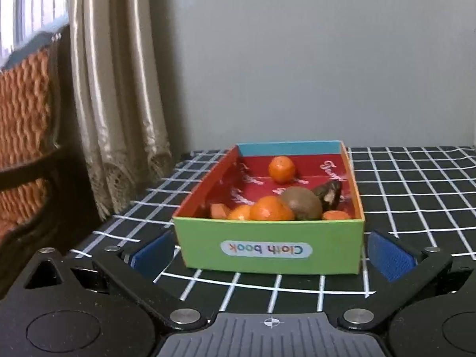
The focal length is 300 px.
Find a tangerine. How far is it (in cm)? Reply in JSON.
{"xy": [269, 208], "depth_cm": 26.4}
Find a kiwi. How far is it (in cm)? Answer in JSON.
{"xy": [306, 206], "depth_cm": 29.6}
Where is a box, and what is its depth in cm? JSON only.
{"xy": [319, 248], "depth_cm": 23.3}
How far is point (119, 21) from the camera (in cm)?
57.3
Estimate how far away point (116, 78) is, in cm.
59.2
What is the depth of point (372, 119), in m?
0.602
